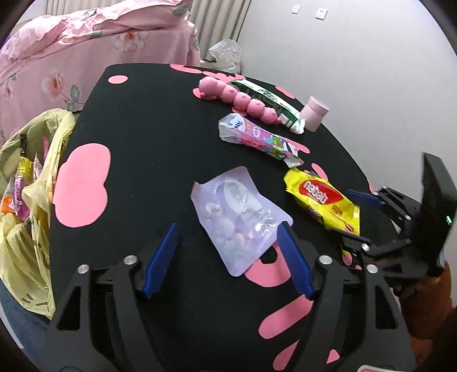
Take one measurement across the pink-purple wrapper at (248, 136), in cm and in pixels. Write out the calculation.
Actual size: about 12.1 cm
Edge pixels: (218, 121), (303, 163)
Size in the image = sqrt((303 - 218)^2 + (163 - 121)^2) = 95 px
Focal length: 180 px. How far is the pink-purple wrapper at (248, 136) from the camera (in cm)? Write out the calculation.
Depth = focal length * actual size / size in the image = 180 * 12.1 / 95 = 22.9 cm
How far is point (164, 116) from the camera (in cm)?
20.0
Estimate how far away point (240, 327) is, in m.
0.091
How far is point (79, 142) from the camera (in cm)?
13.3
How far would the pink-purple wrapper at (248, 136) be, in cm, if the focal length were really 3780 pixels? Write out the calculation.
Depth = focal length * actual size / size in the image = 3780 * 12.1 / 95 = 481.5 cm
